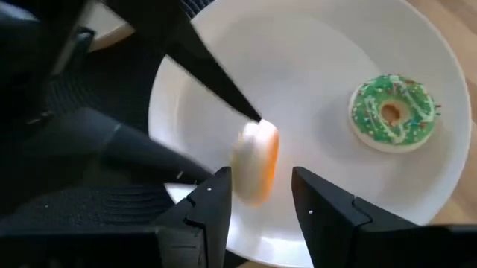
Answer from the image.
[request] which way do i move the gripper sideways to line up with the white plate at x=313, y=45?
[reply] right
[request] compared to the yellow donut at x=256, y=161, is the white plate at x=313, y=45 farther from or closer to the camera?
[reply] farther
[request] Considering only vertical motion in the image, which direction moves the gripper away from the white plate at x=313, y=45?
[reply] down
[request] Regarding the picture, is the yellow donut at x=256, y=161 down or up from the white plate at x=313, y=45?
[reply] down
